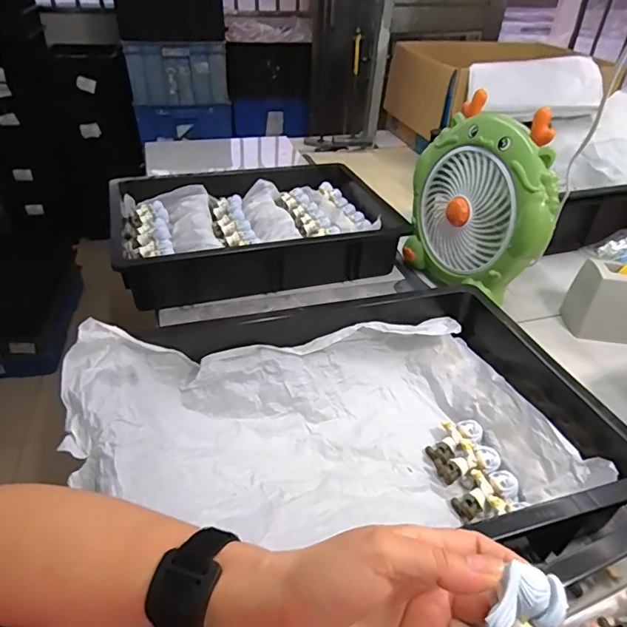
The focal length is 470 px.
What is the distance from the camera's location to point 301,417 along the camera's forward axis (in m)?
0.496

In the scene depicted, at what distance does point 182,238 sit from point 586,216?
657 mm

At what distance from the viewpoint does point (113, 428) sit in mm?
383

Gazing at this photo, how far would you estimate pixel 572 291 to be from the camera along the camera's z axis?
26.14 inches

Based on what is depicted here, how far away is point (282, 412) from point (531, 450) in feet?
0.796

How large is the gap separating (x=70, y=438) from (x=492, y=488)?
36.1 centimetres

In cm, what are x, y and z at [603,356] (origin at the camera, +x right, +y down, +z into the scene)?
(37.3, 5.5, 61.1)

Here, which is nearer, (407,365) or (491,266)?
(407,365)

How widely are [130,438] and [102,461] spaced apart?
0.028m

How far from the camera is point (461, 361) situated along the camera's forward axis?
0.554 m

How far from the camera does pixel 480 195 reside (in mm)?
636

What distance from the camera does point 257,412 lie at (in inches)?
19.48

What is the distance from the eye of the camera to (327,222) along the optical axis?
77.0 centimetres

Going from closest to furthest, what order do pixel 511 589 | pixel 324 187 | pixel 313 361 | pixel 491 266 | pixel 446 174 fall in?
pixel 511 589, pixel 313 361, pixel 491 266, pixel 446 174, pixel 324 187

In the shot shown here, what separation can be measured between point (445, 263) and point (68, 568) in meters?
0.598

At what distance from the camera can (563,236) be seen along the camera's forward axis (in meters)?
0.805

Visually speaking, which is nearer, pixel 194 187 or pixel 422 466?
pixel 422 466

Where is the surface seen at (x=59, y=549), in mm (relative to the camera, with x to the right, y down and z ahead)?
(-137, 127, 256)

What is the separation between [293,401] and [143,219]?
47.1 cm

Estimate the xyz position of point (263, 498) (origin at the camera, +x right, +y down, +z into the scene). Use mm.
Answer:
(-42, 154, 395)

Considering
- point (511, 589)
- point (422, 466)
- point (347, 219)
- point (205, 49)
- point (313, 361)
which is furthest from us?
point (205, 49)

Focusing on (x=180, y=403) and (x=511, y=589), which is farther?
(x=180, y=403)

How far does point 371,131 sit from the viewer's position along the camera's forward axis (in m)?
1.222
